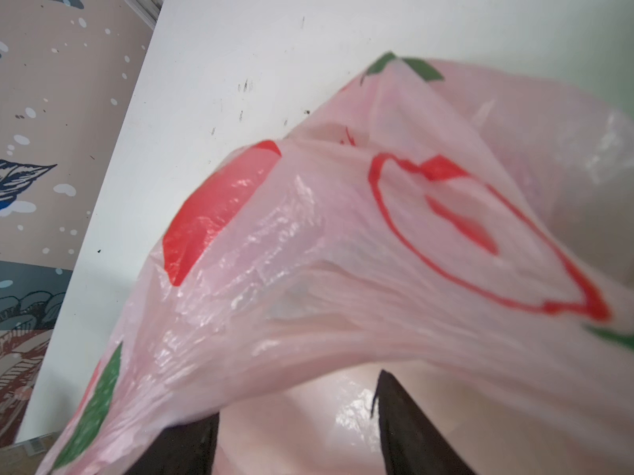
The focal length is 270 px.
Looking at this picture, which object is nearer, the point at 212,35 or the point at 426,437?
the point at 426,437

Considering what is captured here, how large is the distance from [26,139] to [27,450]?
14.23 inches

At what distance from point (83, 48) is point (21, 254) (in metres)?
0.311

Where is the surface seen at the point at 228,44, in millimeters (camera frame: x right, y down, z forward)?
(-115, -234, 334)

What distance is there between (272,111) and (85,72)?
1.203 ft

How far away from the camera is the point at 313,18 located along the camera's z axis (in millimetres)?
284

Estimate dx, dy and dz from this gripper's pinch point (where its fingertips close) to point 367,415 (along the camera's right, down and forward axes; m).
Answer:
(0.039, 0.056, 0.077)

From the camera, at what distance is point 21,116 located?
0.337 m

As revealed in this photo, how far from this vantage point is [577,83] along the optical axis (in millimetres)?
177

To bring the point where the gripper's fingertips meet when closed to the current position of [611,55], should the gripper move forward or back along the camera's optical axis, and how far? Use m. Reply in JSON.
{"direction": "forward", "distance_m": 0.081}

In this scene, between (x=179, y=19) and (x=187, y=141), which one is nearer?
(x=187, y=141)

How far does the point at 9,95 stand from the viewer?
12.76 inches

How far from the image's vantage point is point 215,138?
30.0 cm

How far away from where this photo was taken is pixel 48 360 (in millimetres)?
325

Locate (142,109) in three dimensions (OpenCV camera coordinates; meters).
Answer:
(-0.262, -0.180, 0.378)

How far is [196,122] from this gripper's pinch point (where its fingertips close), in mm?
325

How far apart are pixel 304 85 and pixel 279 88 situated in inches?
1.16

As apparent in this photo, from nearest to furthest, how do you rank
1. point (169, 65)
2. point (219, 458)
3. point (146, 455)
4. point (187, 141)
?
point (146, 455) → point (219, 458) → point (187, 141) → point (169, 65)

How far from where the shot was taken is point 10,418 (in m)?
0.355

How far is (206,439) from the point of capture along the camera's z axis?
3.08 inches

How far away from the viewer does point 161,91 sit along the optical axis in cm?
37.0

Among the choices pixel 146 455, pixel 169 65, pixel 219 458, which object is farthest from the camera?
pixel 169 65

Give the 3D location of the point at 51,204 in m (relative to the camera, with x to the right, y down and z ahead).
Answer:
(-0.402, -0.047, 0.375)

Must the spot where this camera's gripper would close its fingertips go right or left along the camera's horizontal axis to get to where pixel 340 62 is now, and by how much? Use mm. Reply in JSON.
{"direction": "right", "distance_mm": 30}

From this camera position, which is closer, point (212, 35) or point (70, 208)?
point (212, 35)

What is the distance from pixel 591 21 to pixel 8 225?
0.631 m

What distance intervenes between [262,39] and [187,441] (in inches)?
14.35
